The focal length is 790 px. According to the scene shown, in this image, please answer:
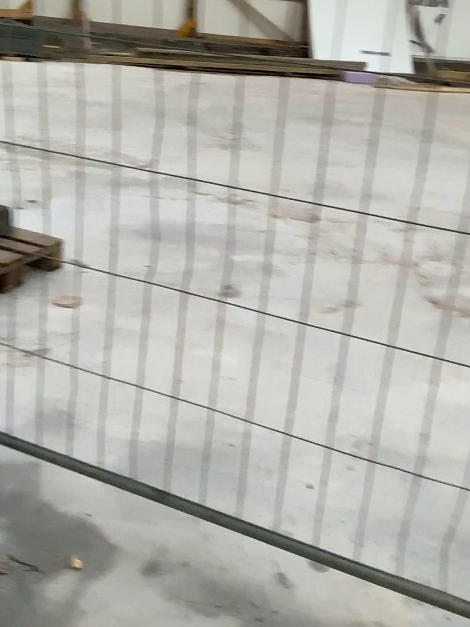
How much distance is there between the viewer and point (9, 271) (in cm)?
381

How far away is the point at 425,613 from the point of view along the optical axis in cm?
207

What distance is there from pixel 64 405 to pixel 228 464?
0.65 m

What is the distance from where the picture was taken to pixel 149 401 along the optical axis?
2.90 m

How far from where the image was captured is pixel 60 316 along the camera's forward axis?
11.6ft

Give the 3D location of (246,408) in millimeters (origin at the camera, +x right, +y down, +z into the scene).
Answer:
(42, 346, 2901)

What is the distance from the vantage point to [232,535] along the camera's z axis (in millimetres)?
2246

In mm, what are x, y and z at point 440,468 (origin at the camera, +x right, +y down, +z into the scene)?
(688, 519, 2687)

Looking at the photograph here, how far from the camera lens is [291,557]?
7.21 ft

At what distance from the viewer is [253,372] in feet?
10.4

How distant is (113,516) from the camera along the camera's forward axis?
2283 mm

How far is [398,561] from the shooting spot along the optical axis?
2.23m

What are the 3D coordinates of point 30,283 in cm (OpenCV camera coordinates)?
(-100, -15, 388)
